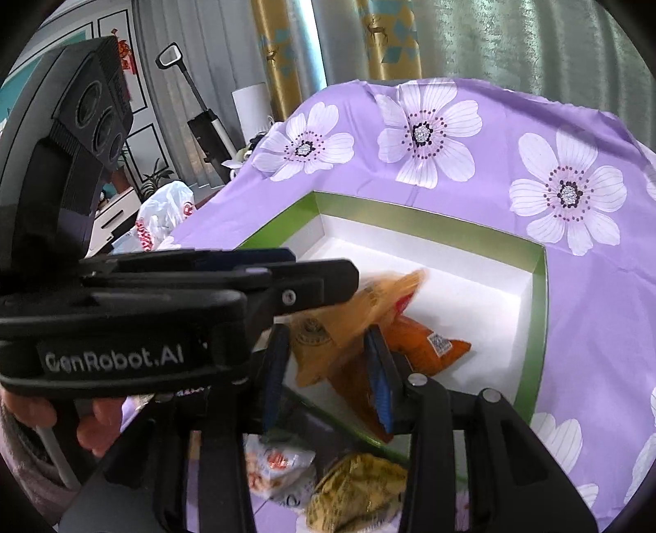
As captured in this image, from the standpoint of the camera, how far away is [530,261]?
0.176m

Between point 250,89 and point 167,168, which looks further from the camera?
point 167,168

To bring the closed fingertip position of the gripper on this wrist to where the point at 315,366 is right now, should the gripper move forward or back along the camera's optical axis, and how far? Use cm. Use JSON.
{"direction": "back", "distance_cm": 2.8}

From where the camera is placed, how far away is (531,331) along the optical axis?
13.8cm

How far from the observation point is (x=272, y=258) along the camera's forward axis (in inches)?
5.37

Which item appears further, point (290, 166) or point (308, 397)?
point (290, 166)

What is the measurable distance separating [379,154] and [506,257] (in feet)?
1.226

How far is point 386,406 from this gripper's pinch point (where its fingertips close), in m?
0.064

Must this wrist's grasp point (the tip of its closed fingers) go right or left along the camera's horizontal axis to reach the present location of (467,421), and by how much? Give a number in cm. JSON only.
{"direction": "right", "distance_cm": 4.2}

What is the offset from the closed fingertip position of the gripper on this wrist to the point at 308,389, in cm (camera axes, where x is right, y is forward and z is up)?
(-1.8, 5.5, -6.1)

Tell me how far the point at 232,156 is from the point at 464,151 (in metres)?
1.209

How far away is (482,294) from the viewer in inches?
8.70

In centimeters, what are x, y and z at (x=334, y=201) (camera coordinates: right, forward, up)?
(0.7, 28.7, 7.7)

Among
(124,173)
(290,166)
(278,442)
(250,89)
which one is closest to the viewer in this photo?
(278,442)

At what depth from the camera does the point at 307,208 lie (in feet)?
0.978

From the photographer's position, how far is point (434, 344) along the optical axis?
0.493 feet

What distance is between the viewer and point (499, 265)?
20.3cm

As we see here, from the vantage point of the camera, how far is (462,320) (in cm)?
20.7

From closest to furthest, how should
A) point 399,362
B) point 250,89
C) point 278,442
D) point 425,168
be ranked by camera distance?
point 399,362 → point 278,442 → point 425,168 → point 250,89

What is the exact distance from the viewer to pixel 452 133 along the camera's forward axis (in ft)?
1.196

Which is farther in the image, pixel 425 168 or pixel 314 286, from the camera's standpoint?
pixel 425 168

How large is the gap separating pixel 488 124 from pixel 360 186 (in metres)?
0.267

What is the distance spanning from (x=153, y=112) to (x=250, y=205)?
219.1cm

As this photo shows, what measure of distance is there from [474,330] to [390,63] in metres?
0.880

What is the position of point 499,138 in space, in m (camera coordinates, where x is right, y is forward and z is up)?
(0.291, 0.314, 0.221)

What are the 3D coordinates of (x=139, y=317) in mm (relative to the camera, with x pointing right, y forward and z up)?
(-32, 33, -8)

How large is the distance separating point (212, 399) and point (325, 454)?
0.424 ft
